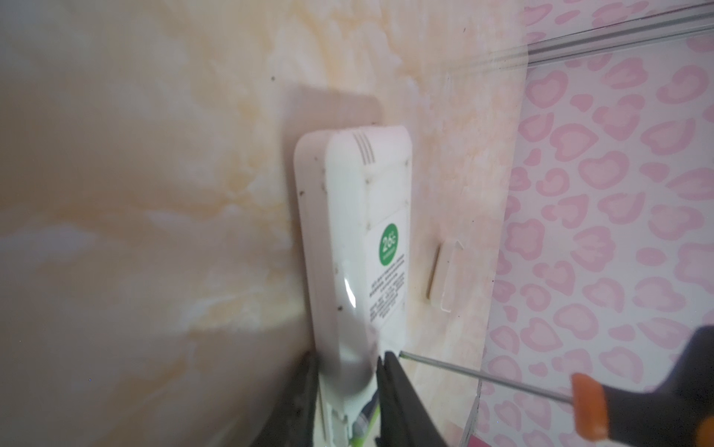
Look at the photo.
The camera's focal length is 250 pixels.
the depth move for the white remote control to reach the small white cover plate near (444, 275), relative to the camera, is farther
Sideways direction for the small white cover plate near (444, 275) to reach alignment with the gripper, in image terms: left.
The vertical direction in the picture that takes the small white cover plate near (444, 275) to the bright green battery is down.
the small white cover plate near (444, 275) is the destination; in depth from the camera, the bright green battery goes farther
